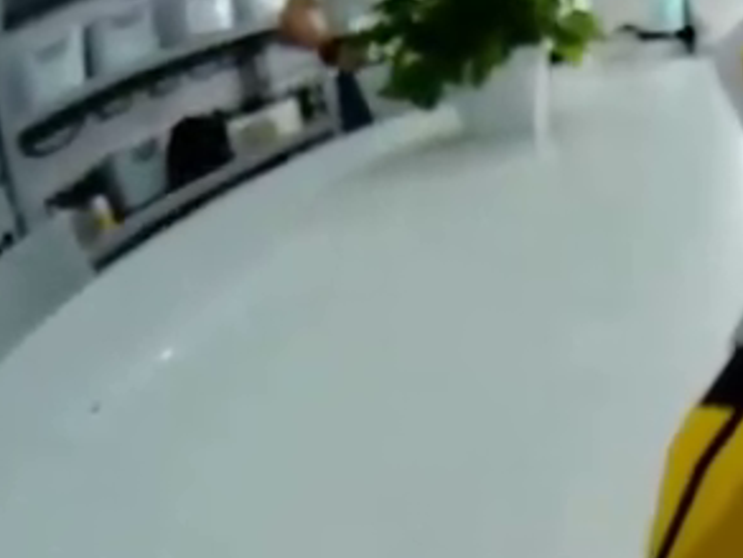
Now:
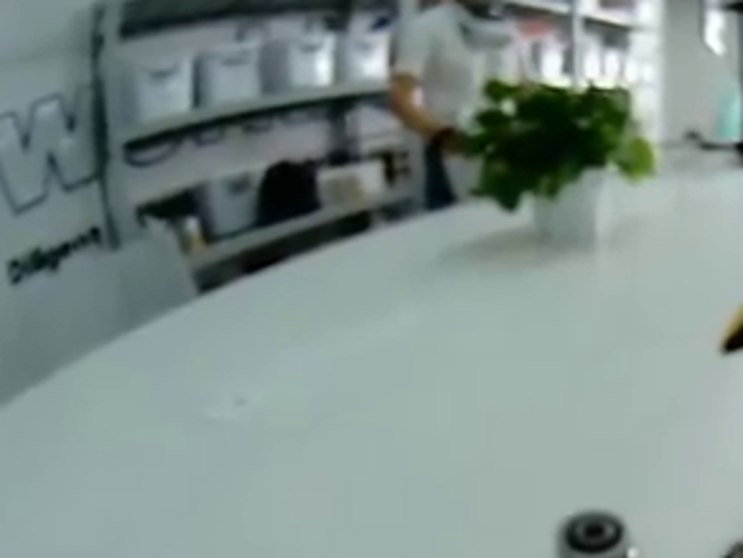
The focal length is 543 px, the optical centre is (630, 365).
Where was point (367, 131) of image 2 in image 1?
[279, 69]
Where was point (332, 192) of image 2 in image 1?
[245, 140]
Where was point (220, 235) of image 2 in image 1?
[130, 210]
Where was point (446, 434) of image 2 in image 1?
[340, 423]
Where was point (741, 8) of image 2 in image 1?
out of view
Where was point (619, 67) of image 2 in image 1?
out of view
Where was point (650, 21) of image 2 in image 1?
out of view
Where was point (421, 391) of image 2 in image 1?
[309, 354]
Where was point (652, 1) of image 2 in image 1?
out of view
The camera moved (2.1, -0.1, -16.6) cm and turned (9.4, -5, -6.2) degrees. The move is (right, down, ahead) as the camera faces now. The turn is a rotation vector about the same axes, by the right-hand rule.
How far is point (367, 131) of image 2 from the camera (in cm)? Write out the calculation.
Same point in image 1: (279, 69)
Lens distortion: too large to triangulate
Estimated depth ~ 244.6 cm
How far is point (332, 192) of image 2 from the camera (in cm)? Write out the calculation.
Same point in image 1: (245, 140)
Lens distortion: too large to triangulate
Estimated depth ~ 210.0 cm
